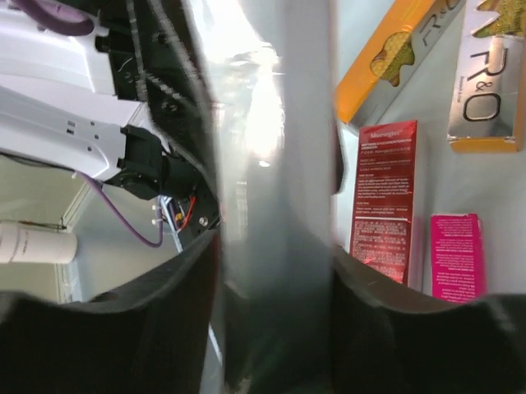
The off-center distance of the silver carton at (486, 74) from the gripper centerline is 0.183 metres to the right.
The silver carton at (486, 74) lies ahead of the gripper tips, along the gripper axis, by 0.164 metres.
